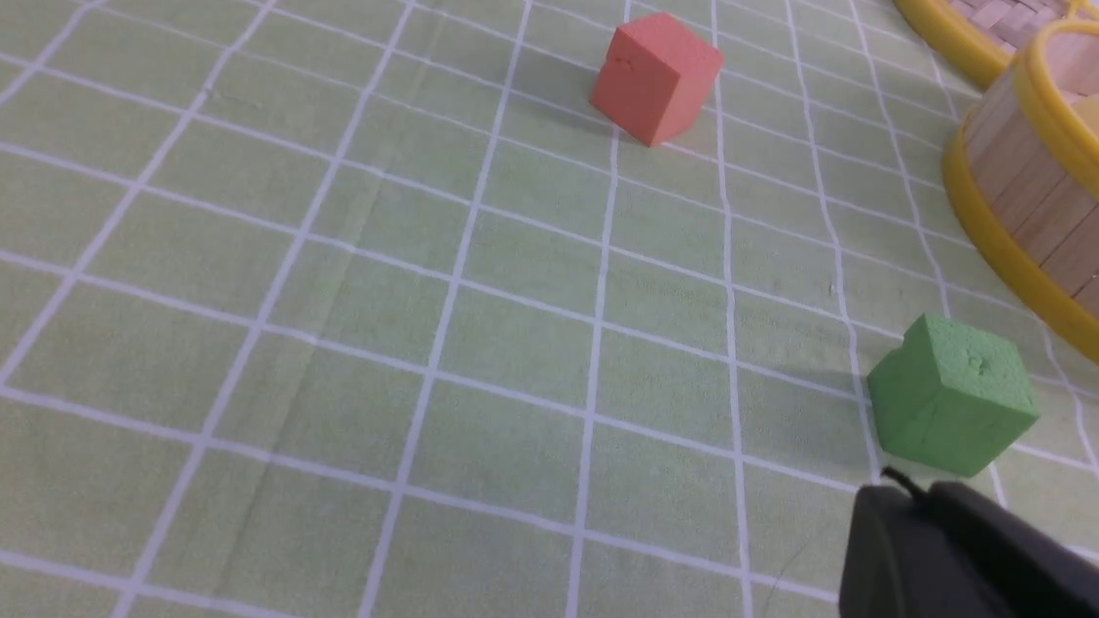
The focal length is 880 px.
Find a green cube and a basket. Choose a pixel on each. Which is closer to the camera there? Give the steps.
Green cube: pixel (955, 412), depth: about 27.2 cm
Basket: pixel (1046, 212), depth: about 36.8 cm
Comparison: 27.2 < 36.8
Closer to the camera: green cube
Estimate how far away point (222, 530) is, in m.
0.200
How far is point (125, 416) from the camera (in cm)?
21.0
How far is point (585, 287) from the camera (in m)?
0.294
